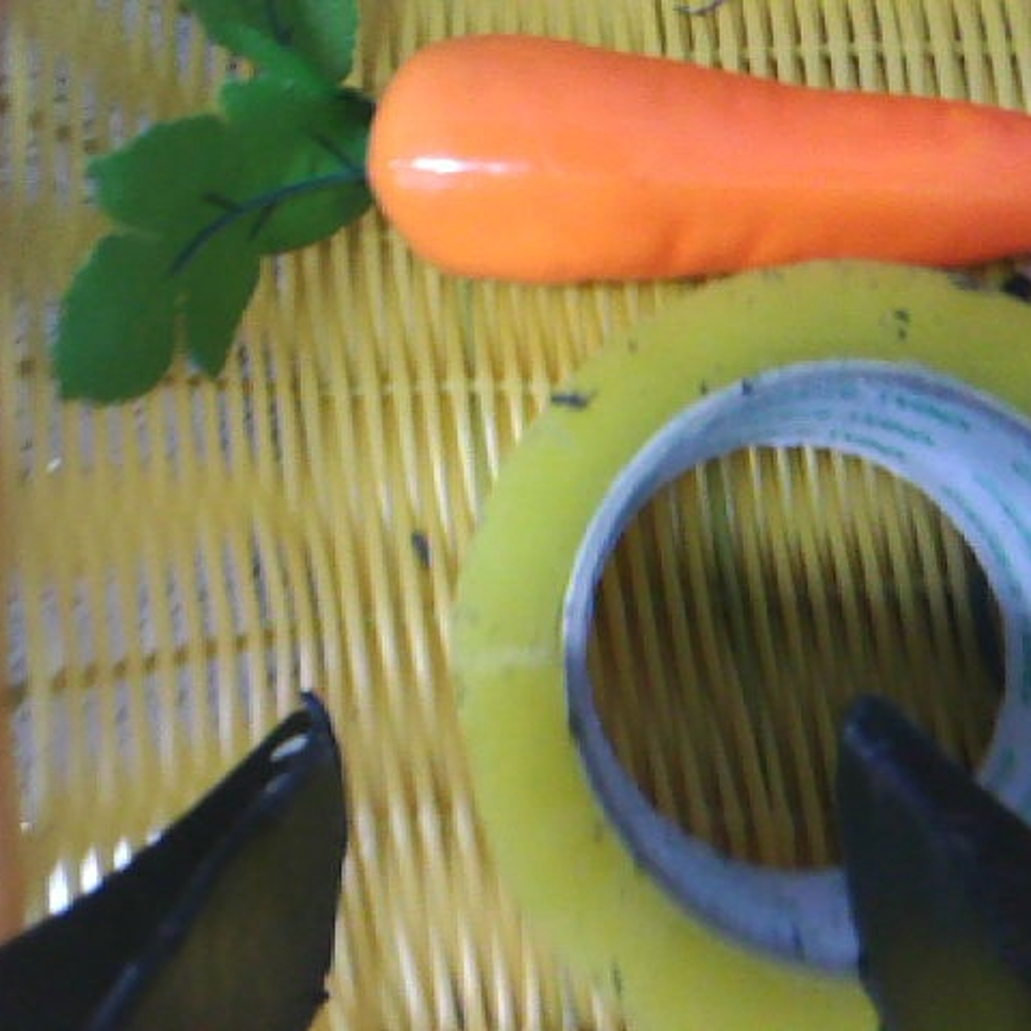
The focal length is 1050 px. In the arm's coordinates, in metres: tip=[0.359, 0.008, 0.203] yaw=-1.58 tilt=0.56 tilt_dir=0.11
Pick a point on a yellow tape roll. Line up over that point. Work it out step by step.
Yellow tape roll: at (924, 374)
Going straight down, the gripper lands at: (599, 761)
Offset right in the picture ~ 0.051 m
Offset up in the picture ~ 0.054 m
Picture right, in the arm's axes = (cos(yaw), sin(yaw)) = (cos(-1.58), sin(-1.58)) = (-0.009, -1.000)
Picture up, in the arm's axes = (-sin(yaw), cos(yaw)) = (1.000, -0.009)
Move = offset right * picture right + offset up * picture up = 0.051 * (-0.009, -1.000) + 0.054 * (1.000, -0.009) = (0.054, -0.051) m
Goal = tip + move = (0.359, 0.008) + (0.054, -0.051) = (0.413, -0.043) m
Distance to move = sqrt(0.054**2 + (-0.051)**2) = 0.074 m
Already lined up (within 0.02 m)? 0.074 >= 0.02, so no
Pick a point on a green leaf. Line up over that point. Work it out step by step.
Green leaf: at (299, 41)
Going straight down, the gripper lands at: (599, 761)
Offset right in the picture ~ -0.049 m
Offset up in the picture ~ 0.125 m
Picture right, in the arm's axes = (cos(yaw), sin(yaw)) = (cos(-1.58), sin(-1.58)) = (-0.009, -1.000)
Picture up, in the arm's axes = (-sin(yaw), cos(yaw)) = (1.000, -0.009)
Move = offset right * picture right + offset up * picture up = -0.049 * (-0.009, -1.000) + 0.125 * (1.000, -0.009) = (0.125, 0.048) m
Goal = tip + move = (0.359, 0.008) + (0.125, 0.048) = (0.484, 0.056) m
Distance to move = sqrt(0.125**2 + 0.048**2) = 0.134 m
Already lined up (within 0.02 m)? 0.134 >= 0.02, so no
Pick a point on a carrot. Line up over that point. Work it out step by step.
Carrot: at (533, 160)
Going straight down, the gripper lands at: (599, 761)
Offset right in the picture ~ -0.008 m
Offset up in the picture ~ 0.098 m
Picture right, in the arm's axes = (cos(yaw), sin(yaw)) = (cos(-1.58), sin(-1.58)) = (-0.009, -1.000)
Picture up, in the arm's axes = (-sin(yaw), cos(yaw)) = (1.000, -0.009)
Move = offset right * picture right + offset up * picture up = -0.008 * (-0.009, -1.000) + 0.098 * (1.000, -0.009) = (0.098, 0.007) m
Goal = tip + move = (0.359, 0.008) + (0.098, 0.007) = (0.457, 0.015) m
Distance to move = sqrt(0.098**2 + 0.007**2) = 0.098 m
Already lined up (within 0.02 m)? 0.098 >= 0.02, so no
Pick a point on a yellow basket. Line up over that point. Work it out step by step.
Yellow basket: at (209, 548)
Going straight down, the gripper lands at: (599, 761)
Offset right in the picture ~ -0.068 m
Offset up in the picture ~ 0.036 m
Picture right, in the arm's axes = (cos(yaw), sin(yaw)) = (cos(-1.58), sin(-1.58)) = (-0.009, -1.000)
Picture up, in the arm's axes = (-sin(yaw), cos(yaw)) = (1.000, -0.009)
Move = offset right * picture right + offset up * picture up = -0.068 * (-0.009, -1.000) + 0.036 * (1.000, -0.009) = (0.037, 0.068) m
Goal = tip + move = (0.359, 0.008) + (0.037, 0.068) = (0.396, 0.076) m
Distance to move = sqrt(0.037**2 + 0.068**2) = 0.077 m
Already lined up (within 0.02 m)? 0.077 >= 0.02, so no
